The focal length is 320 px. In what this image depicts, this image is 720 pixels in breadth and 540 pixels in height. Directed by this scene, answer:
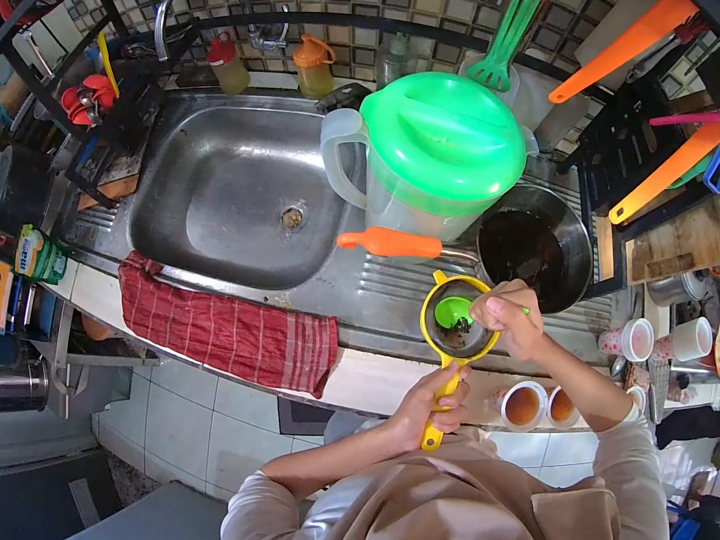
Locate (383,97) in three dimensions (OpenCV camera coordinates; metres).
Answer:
(0.019, -0.161, 0.263)

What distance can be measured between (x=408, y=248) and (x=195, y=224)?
1.738 ft

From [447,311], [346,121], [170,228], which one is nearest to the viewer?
[346,121]

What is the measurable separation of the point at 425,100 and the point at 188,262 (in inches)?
22.03

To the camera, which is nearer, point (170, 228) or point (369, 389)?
point (369, 389)

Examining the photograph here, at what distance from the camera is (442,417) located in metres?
0.311

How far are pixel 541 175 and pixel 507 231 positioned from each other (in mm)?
144

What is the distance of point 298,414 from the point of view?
1.240 metres

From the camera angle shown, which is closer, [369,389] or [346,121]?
[346,121]

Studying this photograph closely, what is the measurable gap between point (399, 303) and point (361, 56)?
0.465 meters

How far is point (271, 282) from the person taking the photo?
61.3cm

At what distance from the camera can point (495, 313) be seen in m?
0.237

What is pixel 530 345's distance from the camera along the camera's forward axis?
24.0 cm

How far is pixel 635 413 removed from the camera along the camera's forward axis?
0.803 feet

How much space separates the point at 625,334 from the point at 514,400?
0.218 metres

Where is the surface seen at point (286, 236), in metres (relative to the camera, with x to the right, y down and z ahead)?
(-0.153, -0.068, 0.638)

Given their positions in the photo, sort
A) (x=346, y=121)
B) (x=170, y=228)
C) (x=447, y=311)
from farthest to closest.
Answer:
(x=170, y=228) → (x=447, y=311) → (x=346, y=121)

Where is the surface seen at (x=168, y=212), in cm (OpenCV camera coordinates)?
(-44.1, -12.7, 61.7)

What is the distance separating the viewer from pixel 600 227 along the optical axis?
401mm

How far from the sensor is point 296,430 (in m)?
1.188

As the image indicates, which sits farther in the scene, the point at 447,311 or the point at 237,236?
the point at 237,236

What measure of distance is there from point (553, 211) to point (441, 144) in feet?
0.955

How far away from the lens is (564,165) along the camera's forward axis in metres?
0.536
